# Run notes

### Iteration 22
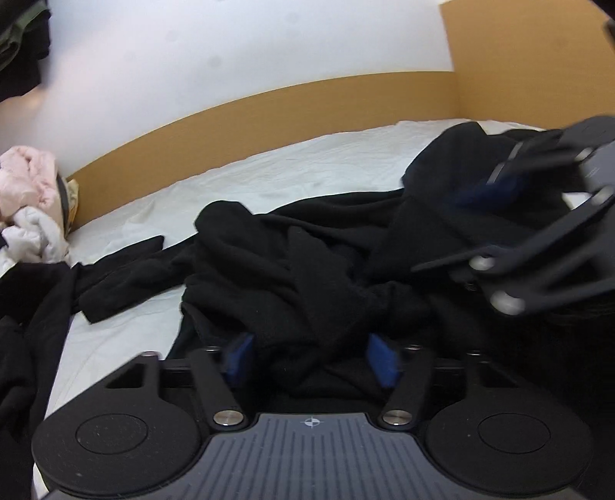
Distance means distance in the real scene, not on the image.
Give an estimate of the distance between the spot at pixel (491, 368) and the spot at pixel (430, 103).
1162 mm
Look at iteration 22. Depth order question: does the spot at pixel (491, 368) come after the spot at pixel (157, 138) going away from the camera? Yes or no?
No

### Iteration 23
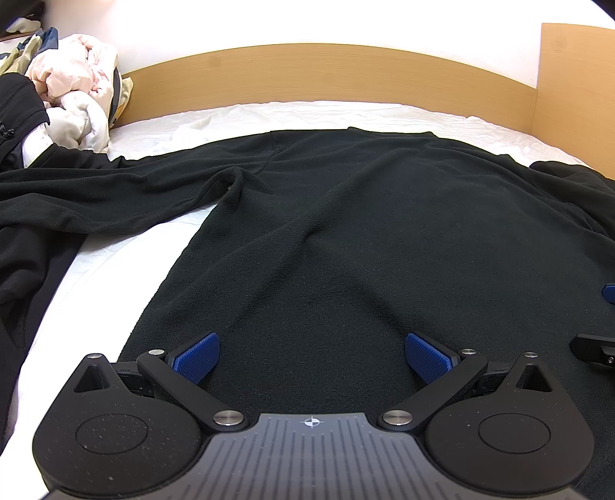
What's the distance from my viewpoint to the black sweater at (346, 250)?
195 mm
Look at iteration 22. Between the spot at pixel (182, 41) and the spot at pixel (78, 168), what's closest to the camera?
The spot at pixel (182, 41)
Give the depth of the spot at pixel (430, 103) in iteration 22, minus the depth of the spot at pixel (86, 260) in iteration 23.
737 mm
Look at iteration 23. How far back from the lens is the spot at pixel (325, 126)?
572 mm
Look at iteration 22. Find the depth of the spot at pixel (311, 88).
857 mm
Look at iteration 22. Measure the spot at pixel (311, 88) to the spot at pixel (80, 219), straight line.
1042 mm
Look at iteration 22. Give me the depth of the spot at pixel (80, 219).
877 mm
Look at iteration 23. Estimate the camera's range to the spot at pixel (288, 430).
57 mm
